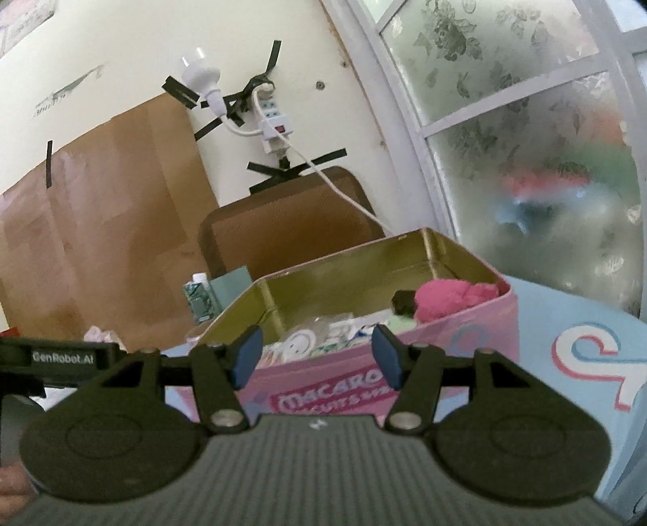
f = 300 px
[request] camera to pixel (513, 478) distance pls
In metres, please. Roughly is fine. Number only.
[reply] 0.03
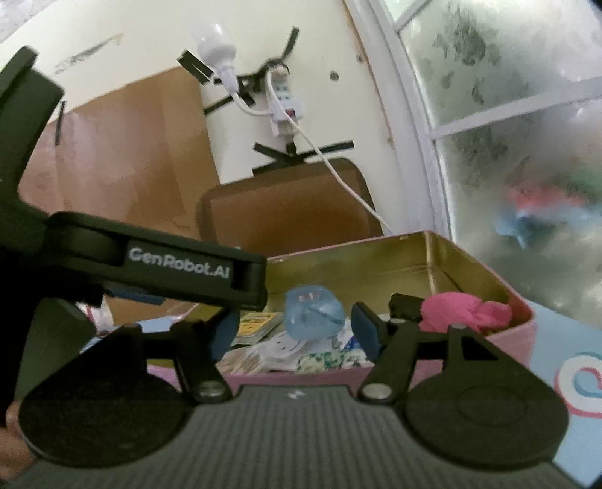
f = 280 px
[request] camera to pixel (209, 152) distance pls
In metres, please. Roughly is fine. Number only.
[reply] 0.54
